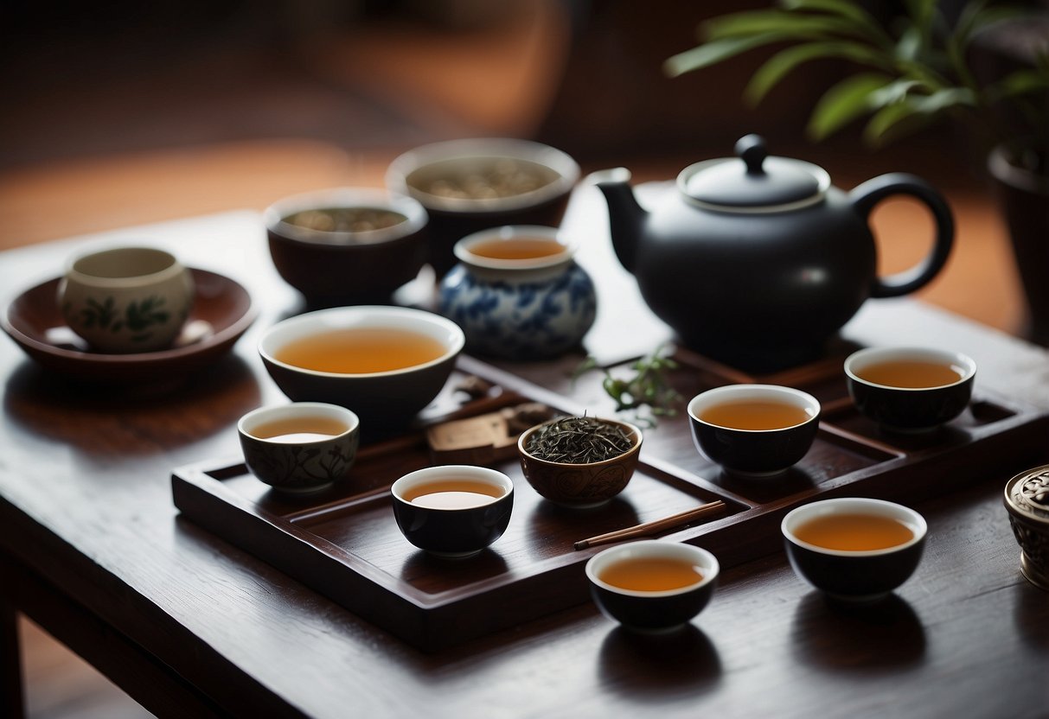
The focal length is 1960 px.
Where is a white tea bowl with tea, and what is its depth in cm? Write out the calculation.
Location: (364, 359)
Edges: (259, 353), (454, 364)
Size in pixels = √((454 - 259)² + (364 - 353)²) = 195 px
Actual size ≈ 10.1 cm
Depth = focal length × actual size / size in pixels = 1960 × 10.1 / 195 = 101.5 cm
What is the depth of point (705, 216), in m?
1.048
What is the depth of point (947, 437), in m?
0.965
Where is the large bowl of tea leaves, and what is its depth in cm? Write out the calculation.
Location: (482, 187)
Edges: (386, 186), (577, 177)
Size in pixels = √((577 - 386)² + (186 - 177)²) = 191 px
Actual size ≈ 12.3 cm
Depth = focal length × actual size / size in pixels = 1960 × 12.3 / 191 = 126.2 cm
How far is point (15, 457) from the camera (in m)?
1.001
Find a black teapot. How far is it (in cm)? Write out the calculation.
Location: (762, 251)
Edges: (617, 251), (947, 255)
Size in pixels = √((947 - 617)² + (255 - 251)²) = 330 px
Actual size ≈ 17.6 cm
Depth = focal length × actual size / size in pixels = 1960 × 17.6 / 330 = 104.5 cm
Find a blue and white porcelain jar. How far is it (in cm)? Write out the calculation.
Location: (517, 292)
Edges: (450, 271), (592, 315)
Size in pixels = √((592 - 450)² + (315 - 271)²) = 149 px
Actual size ≈ 8.3 cm
Depth = focal length × actual size / size in pixels = 1960 × 8.3 / 149 = 109.2 cm
